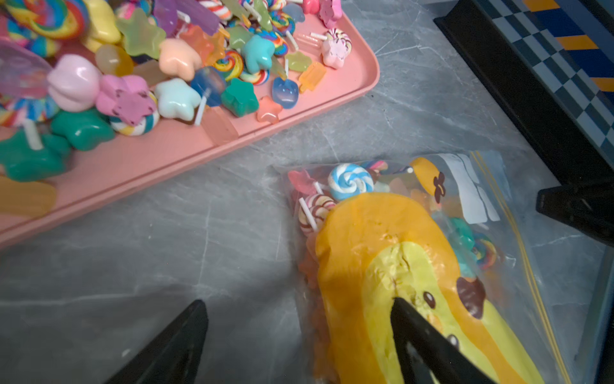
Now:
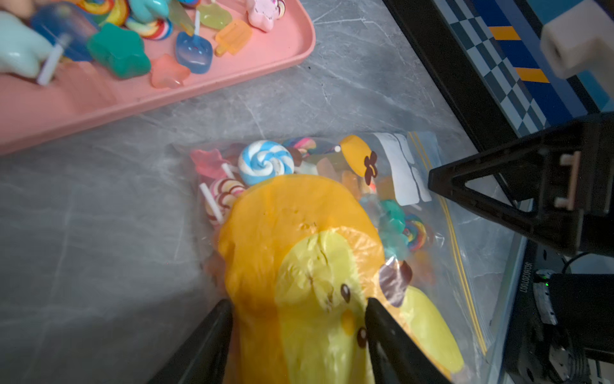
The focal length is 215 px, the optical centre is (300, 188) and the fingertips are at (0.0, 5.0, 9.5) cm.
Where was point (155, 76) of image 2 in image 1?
[259, 113]
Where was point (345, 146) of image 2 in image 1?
[416, 167]
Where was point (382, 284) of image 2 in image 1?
[461, 295]
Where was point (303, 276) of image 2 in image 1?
[388, 279]
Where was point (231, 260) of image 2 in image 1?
[326, 260]
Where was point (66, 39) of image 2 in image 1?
[208, 92]
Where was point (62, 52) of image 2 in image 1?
[206, 101]
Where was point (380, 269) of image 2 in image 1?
[457, 281]
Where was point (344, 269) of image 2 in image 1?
[425, 277]
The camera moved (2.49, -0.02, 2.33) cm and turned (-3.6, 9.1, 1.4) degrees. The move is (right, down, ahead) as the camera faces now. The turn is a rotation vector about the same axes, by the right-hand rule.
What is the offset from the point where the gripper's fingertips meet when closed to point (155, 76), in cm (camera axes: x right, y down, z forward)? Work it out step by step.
In image 1: (259, 113)
Lens distortion: small
With the camera's turn undone = (259, 113) rotated by (3.6, -9.1, -1.4) degrees = (218, 95)
Parallax in x = 218 - 155 = 63 px
Pixels from centre = 218 - 300 = -82 px
Depth = (focal length × move right - pixels from centre × move ahead) / parallax = (215 × 2.49 - (-82) × 2.33) / 63 = (535.35 - (-191.06)) / 63 = 726.41 / 63 = 11.5 cm
Right of the camera ≈ -7.8 cm
Down from the camera ≈ -5.6 cm
Offset = (right, down, depth) - fingertips = (-7.8, -5.6, 11.5) - (0.0, 5.0, 9.5) = (-7.8, -10.6, 2.0) cm
Is that point where the fingertips would close? no
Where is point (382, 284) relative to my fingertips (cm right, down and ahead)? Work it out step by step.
In image 1: (461, 295)
Lens distortion: small
With the camera's turn undone = (461, 295) rotated by (3.6, -9.1, -1.4) degrees = (412, 266)
Parallax in x = 412 - 382 = 30 px
Pixels from centre = 412 - 300 = 112 px
Depth = (focal length × move right - pixels from centre × move ahead) / parallax = (215 × 2.49 - 112 × 2.33) / 30 = (535.35 - 260.96) / 30 = 274.39 / 30 = 9.1 cm
Right of the camera ≈ 3.5 cm
Down from the camera ≈ 3.8 cm
Offset = (right, down, depth) - fingertips = (3.5, 3.8, 9.1) - (0.0, 5.0, 9.5) = (3.5, -1.2, -0.4) cm
Is that point where the fingertips would close? maybe
